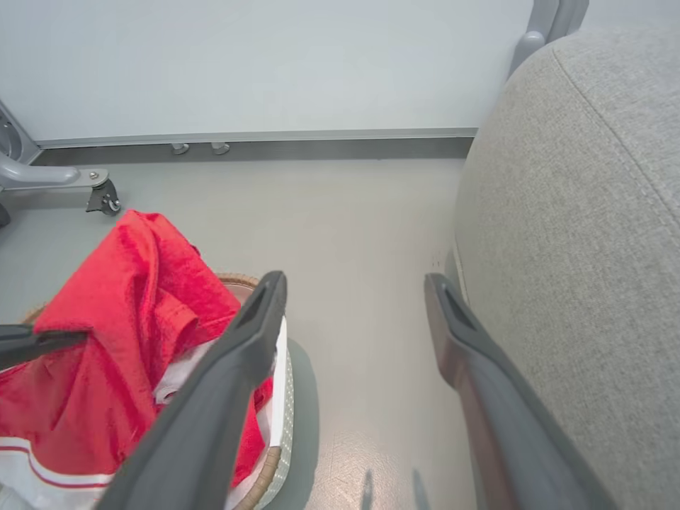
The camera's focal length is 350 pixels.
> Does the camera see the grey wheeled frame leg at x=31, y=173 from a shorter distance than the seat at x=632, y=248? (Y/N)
N
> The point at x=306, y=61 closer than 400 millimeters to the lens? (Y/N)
N
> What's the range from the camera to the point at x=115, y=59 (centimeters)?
That's 56.4 centimeters.
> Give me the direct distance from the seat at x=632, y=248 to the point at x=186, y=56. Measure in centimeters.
Best guess: 63.5 centimeters.
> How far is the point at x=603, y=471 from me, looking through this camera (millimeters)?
Close to 151 millimeters.
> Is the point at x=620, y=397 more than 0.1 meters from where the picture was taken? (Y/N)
Y
